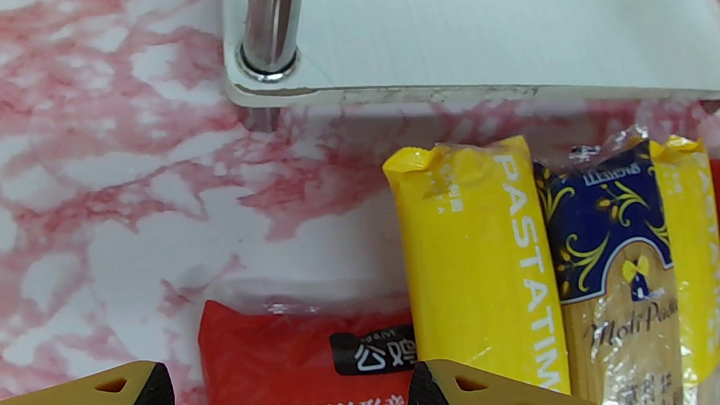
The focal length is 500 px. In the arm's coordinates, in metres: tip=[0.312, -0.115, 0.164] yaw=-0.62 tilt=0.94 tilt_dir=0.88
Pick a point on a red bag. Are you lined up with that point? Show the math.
Red bag: at (307, 395)
Spot straight below the gripper: (240, 369)
Offset right in the picture: about 0.027 m
Offset up in the picture: about -0.012 m
Picture right, in the arm's axes = (cos(yaw), sin(yaw)) = (cos(-0.62), sin(-0.62)) = (0.814, -0.581)
Picture up, in the arm's axes = (-sin(yaw), cos(yaw)) = (0.581, 0.814)
Move = offset right * picture right + offset up * picture up = 0.027 * (0.814, -0.581) + (-0.012) * (0.581, 0.814) = (0.015, -0.025) m
New position = tip + move = (0.312, -0.115) + (0.015, -0.025) = (0.327, -0.140) m
Distance to move = sqrt(0.015^2 + (-0.025)^2) = 0.029 m
Lined up (within 0.02 m)? 0.029 >= 0.02, so no
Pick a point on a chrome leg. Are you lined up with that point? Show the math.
Chrome leg: at (268, 49)
Spot straight below the gripper: (240, 369)
Offset right in the picture: about 0.009 m
Offset up in the picture: about 0.133 m
Picture right, in the arm's axes = (cos(yaw), sin(yaw)) = (cos(-0.62), sin(-0.62)) = (0.814, -0.581)
Picture up, in the arm's axes = (-sin(yaw), cos(yaw)) = (0.581, 0.814)
Move = offset right * picture right + offset up * picture up = 0.009 * (0.814, -0.581) + 0.133 * (0.581, 0.814) = (0.085, 0.103) m
New position = tip + move = (0.312, -0.115) + (0.085, 0.103) = (0.397, -0.012) m
Distance to move = sqrt(0.085^2 + 0.103^2) = 0.134 m
Lined up (within 0.02 m)? 0.134 >= 0.02, so no
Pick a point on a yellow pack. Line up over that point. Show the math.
Yellow pack: at (476, 256)
Spot straight below the gripper: (240, 369)
Offset right in the picture: about 0.098 m
Offset up in the picture: about 0.042 m
Picture right, in the arm's axes = (cos(yaw), sin(yaw)) = (cos(-0.62), sin(-0.62)) = (0.814, -0.581)
Picture up, in the arm's axes = (-sin(yaw), cos(yaw)) = (0.581, 0.814)
Move = offset right * picture right + offset up * picture up = 0.098 * (0.814, -0.581) + 0.042 * (0.581, 0.814) = (0.104, -0.023) m
New position = tip + move = (0.312, -0.115) + (0.104, -0.023) = (0.416, -0.138) m
Distance to move = sqrt(0.104^2 + (-0.023)^2) = 0.107 m
Lined up to begin with (within 0.02 m)? 0.107 >= 0.02, so no
